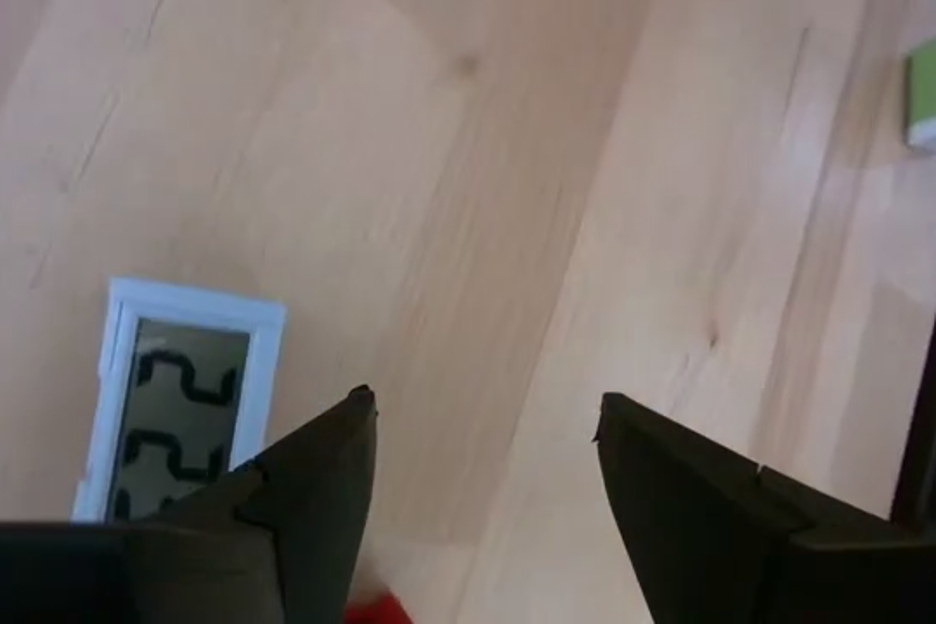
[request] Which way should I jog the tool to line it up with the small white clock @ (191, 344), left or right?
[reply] left
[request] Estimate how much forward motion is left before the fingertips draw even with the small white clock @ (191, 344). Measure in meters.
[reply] 0.01 m
